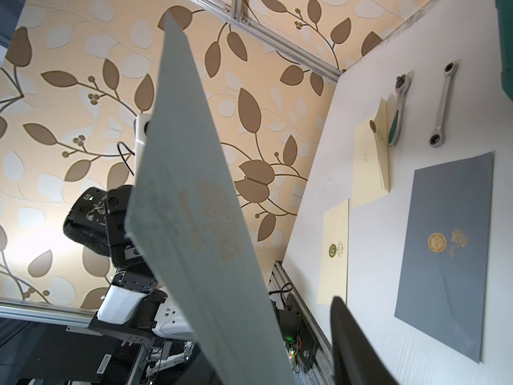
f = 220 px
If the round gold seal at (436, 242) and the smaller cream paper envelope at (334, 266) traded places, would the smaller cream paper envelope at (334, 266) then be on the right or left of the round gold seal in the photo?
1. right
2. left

1. right

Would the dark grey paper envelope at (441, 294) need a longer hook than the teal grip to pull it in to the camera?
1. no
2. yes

1. no

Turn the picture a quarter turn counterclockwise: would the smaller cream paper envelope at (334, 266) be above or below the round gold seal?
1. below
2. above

1. below

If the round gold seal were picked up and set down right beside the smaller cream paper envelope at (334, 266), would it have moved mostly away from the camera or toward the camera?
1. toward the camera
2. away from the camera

2. away from the camera

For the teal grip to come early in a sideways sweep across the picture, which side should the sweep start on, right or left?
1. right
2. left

1. right

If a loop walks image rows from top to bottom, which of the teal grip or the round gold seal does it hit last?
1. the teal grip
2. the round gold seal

2. the round gold seal

